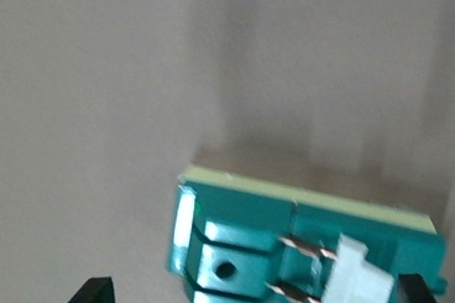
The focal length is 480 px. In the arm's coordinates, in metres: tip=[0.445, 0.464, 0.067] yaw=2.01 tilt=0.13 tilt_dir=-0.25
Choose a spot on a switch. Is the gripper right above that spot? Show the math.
Switch: at (297, 257)
Spot straight below the gripper: (264, 251)
Error right in the picture ≈ 0.013 m
Error up in the picture ≈ -0.008 m
Picture right, in the arm's axes = (cos(yaw), sin(yaw)) = (cos(2.01), sin(2.01)) = (-0.425, 0.905)
Picture up, in the arm's axes = (-sin(yaw), cos(yaw)) = (-0.905, -0.425)
Move = error right * picture right + error up * picture up = 0.013 * (-0.425, 0.905) + (-0.008) * (-0.905, -0.425) = (0.002, 0.015) m
Target = tip + move = (0.445, 0.464) + (0.002, 0.015) = (0.447, 0.479) m
Length of the move = sqrt(0.002^2 + 0.015^2) = 0.015 m
Lined up (within 0.02 m)? 0.015 < 0.02, so yes
